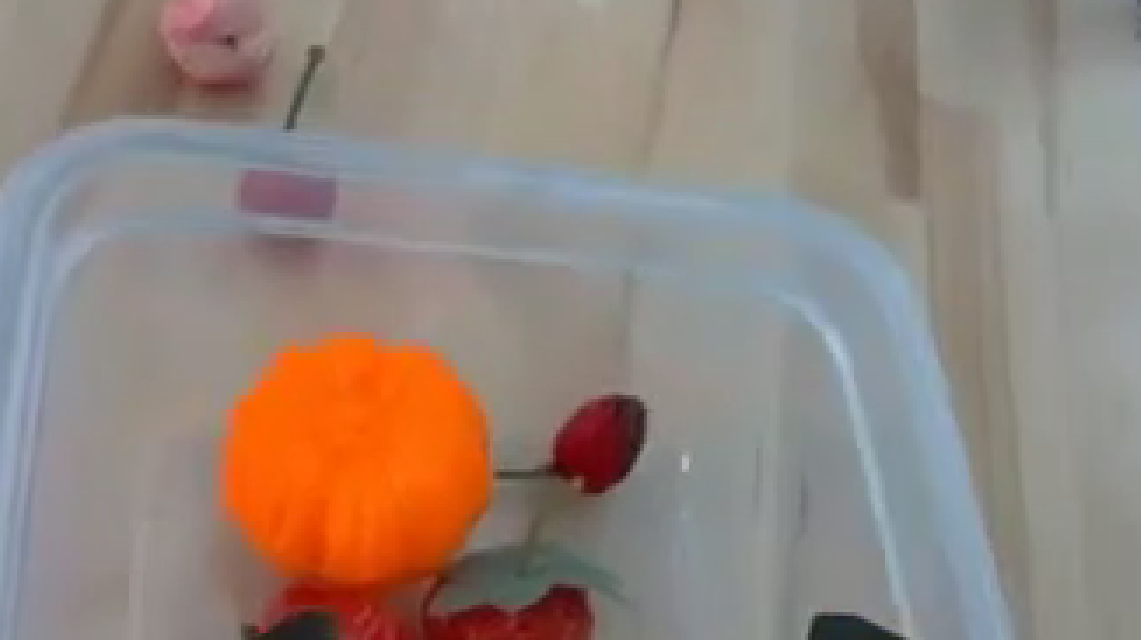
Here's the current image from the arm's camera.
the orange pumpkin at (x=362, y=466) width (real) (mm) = 50
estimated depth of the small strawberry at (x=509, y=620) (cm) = 20.9
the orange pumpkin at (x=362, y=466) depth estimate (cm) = 20.4
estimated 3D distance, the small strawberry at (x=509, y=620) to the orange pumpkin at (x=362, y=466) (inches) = 1.5
